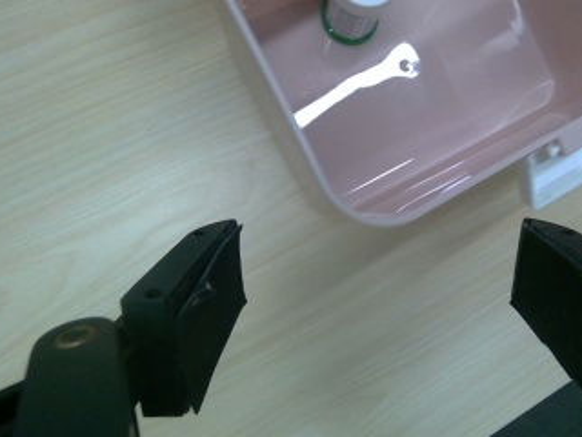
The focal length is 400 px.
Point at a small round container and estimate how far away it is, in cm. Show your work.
Pixel: (346, 31)
Edge pixels: (322, 22), (377, 22)
Apparent size = 377 - 322 = 55 px
True size ≈ 3.7 cm
Depth = focal length * true size / apparent size = 400 * 3.7 / 55 = 26.9 cm
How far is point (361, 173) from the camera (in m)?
0.273
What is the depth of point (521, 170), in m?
0.176
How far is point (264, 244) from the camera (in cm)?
26.2
